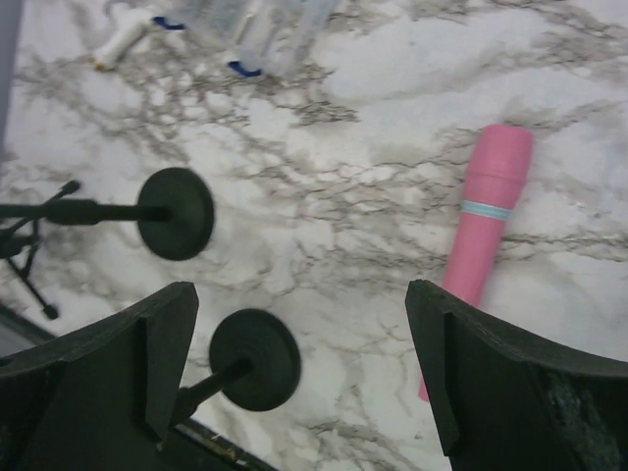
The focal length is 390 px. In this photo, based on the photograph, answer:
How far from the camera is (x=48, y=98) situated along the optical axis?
21.38 inches

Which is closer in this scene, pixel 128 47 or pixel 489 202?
pixel 489 202

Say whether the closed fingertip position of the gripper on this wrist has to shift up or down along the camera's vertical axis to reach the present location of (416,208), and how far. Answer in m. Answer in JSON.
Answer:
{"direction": "up", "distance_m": 0.046}

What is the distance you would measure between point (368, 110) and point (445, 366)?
0.302 meters

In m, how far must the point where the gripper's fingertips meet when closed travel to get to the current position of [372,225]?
0.228

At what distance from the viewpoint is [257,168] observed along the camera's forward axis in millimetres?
413

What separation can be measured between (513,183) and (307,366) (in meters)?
0.259

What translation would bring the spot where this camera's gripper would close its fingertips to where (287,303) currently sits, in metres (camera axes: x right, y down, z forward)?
(-0.025, 0.050, 0.256)

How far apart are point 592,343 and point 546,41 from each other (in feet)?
0.801

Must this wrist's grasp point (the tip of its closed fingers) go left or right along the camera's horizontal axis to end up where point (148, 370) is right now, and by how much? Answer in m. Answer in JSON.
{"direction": "left", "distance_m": 0.040}

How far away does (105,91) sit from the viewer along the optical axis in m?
0.498

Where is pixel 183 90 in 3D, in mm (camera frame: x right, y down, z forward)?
(-155, -172, 448)

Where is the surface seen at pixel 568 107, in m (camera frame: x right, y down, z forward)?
(0.200, -0.103, 0.302)

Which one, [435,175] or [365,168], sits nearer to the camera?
[435,175]

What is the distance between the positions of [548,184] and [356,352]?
0.225m

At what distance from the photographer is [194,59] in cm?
44.1

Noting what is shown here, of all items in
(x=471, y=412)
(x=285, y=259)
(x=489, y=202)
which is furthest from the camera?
(x=285, y=259)

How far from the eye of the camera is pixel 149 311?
10.8cm

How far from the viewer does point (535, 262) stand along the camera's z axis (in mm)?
315

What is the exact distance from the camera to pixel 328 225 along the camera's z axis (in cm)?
38.4

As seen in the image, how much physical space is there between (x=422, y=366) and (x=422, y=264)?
0.750 ft

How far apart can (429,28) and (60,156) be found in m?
0.507

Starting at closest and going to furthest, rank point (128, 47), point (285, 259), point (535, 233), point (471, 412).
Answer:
point (471, 412) → point (535, 233) → point (285, 259) → point (128, 47)

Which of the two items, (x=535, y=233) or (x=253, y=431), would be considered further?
(x=253, y=431)

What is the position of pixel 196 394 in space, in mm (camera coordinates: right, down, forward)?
(-99, 130, 317)

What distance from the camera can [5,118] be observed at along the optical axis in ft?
1.959

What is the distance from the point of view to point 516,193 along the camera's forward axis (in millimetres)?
292
